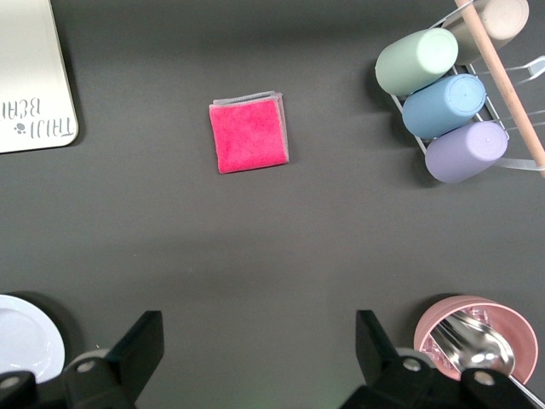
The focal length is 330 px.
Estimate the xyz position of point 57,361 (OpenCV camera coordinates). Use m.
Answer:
(-0.433, 0.310, 0.648)

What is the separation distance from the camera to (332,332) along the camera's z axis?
652 mm

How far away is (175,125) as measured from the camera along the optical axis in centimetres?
57.8

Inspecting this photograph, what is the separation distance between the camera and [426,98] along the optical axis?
17.52 inches

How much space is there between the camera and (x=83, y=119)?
0.58 meters

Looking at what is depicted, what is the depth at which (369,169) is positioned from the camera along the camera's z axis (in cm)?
58.6

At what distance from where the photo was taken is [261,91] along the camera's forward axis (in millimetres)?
563

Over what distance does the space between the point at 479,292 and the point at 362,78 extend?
0.46 metres

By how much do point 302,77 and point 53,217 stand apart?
1.727ft

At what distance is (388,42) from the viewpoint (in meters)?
0.54

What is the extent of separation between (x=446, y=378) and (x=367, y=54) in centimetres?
54.9

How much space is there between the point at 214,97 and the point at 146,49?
0.14 m

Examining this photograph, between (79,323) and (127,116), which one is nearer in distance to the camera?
(127,116)

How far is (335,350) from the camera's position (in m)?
0.66

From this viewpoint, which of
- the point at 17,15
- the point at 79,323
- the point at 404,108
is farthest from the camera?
the point at 79,323

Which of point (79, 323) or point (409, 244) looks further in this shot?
point (79, 323)

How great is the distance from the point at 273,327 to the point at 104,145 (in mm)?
468

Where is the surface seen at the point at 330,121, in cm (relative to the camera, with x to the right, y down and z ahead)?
(9.6, -14.6, 57.0)

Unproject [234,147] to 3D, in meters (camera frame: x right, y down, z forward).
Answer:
(-0.070, -0.100, 0.570)

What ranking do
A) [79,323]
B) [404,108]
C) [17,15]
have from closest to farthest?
[404,108], [17,15], [79,323]

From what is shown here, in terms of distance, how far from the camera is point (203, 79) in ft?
1.84

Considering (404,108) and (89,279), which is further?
(89,279)

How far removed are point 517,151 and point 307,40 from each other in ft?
1.34
